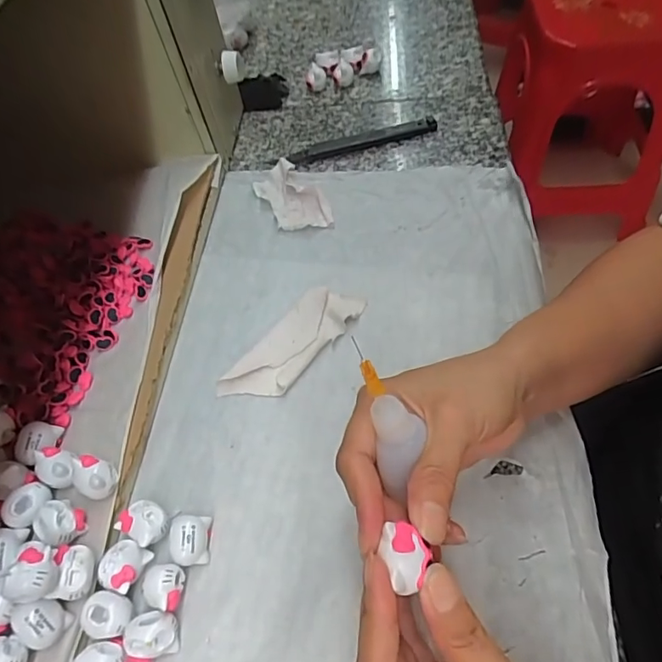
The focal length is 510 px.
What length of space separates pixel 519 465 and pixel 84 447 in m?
0.263

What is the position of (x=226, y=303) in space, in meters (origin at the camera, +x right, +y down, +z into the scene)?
(-0.079, -0.021, 0.386)

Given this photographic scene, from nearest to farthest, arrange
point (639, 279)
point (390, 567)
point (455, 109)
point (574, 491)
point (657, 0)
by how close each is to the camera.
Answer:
point (390, 567)
point (574, 491)
point (639, 279)
point (455, 109)
point (657, 0)

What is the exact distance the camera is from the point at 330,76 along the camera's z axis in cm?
56.5

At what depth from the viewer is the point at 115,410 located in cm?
32.9

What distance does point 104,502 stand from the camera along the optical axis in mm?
288

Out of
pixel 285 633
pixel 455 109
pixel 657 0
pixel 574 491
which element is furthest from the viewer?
pixel 657 0

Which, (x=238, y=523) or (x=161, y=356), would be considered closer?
(x=238, y=523)

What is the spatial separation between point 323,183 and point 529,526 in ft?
1.054

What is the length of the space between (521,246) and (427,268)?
0.076 metres

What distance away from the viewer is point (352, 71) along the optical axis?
1.851 feet

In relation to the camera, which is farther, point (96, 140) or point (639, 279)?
point (96, 140)

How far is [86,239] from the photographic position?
1.374 feet

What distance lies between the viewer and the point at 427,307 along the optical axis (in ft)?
1.185

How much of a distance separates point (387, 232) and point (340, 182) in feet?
0.265

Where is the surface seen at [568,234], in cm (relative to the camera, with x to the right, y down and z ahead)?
(63.9, -26.1, 137.1)

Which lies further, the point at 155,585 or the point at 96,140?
the point at 96,140

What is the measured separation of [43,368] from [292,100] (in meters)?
0.378

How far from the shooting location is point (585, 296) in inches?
11.79

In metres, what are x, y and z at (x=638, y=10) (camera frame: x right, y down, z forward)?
(0.672, -0.700, 1.119)

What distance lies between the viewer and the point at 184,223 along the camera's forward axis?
0.406m

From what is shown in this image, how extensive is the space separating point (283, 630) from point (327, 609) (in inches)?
0.96

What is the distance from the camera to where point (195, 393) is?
0.346 m
